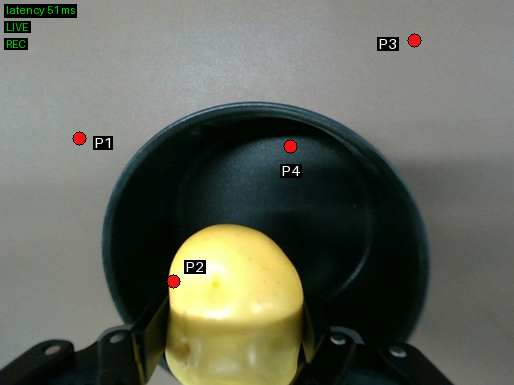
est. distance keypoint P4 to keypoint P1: 16.9 cm
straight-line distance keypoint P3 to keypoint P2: 20.8 cm
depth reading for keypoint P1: 24.8 cm
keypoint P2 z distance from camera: 14.3 cm
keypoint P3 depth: 20.2 cm
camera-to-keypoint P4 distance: 22.2 cm
